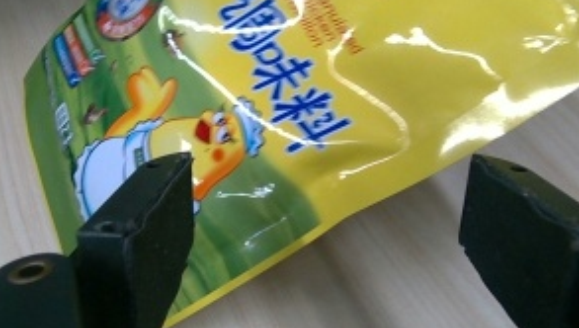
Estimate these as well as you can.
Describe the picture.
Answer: A shiny yellow and green packet with a cartoon chicken and Chinese writing lies in front of two black gripper fingers, above a light wood-look surface.
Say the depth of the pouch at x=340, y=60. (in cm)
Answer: 12.9
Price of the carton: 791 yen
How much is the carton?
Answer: The carton costs 791 yen.
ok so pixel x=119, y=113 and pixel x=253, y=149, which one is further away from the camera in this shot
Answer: pixel x=119, y=113
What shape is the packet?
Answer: It is a flat, roughly rectangular bag.
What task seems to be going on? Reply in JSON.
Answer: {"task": "picking up a seasoning packet with a gripper"}
